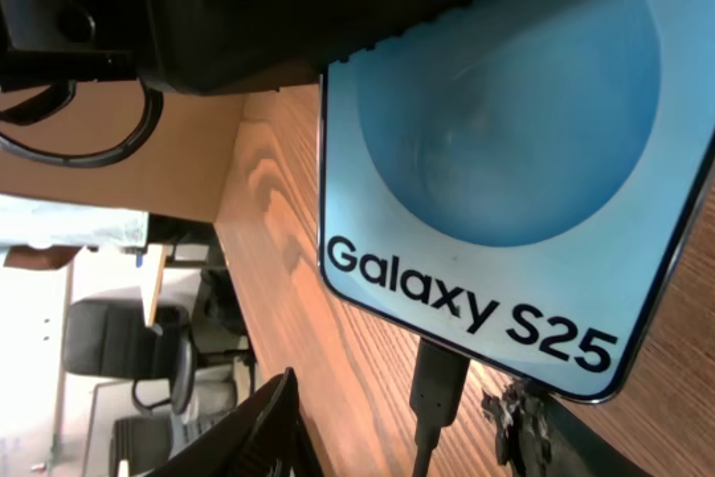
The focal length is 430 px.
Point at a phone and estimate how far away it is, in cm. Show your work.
Location: (528, 123)
Opposite edges: (351, 57), (697, 210)
Apparent size = √((697 − 351)² + (210 − 57)²) = 378 px
True size ≈ 6.3 cm
Depth = focal length × true size / apparent size = 430 × 6.3 / 378 = 7.2 cm
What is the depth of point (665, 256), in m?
0.07
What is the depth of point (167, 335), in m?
2.31
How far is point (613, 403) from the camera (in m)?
0.18
